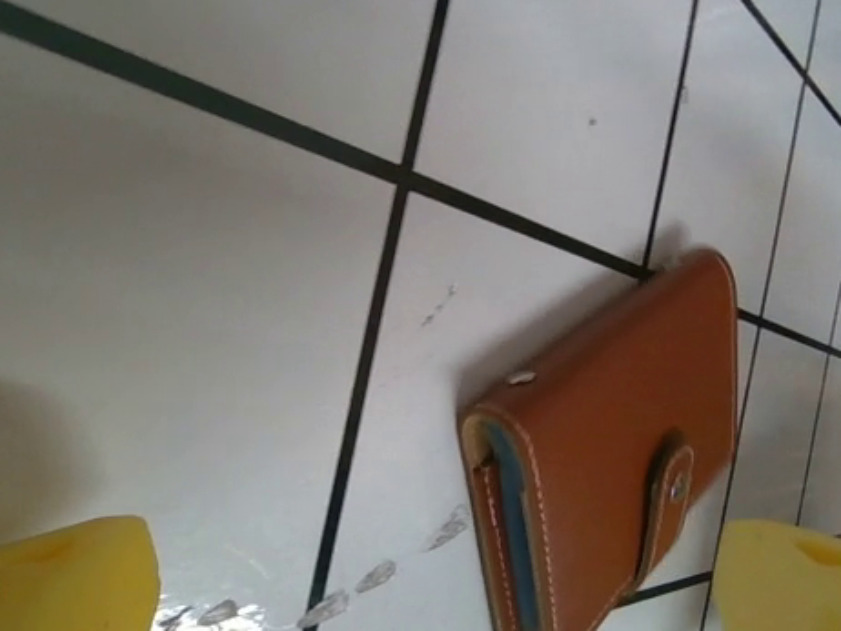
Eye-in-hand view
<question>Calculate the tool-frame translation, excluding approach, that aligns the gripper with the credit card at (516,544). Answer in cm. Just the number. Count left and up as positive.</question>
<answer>-1.9, -5.3</answer>
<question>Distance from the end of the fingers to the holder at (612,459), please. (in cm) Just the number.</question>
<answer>9.7</answer>
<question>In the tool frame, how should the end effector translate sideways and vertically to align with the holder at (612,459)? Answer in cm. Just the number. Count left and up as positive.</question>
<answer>-4.4, -4.5</answer>
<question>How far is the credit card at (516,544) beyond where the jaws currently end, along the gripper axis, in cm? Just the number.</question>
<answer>5.3</answer>
